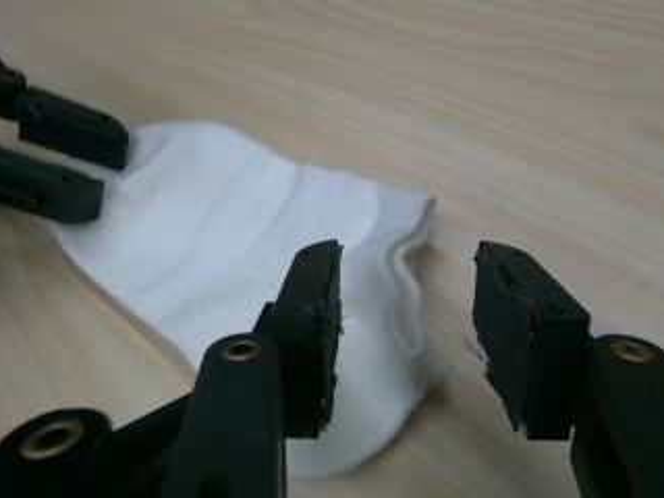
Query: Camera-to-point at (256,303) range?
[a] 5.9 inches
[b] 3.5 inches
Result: [a]
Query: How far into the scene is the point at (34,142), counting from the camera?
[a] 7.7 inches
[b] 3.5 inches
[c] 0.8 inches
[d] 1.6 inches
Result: [a]
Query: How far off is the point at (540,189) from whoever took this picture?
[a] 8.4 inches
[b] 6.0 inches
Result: [b]
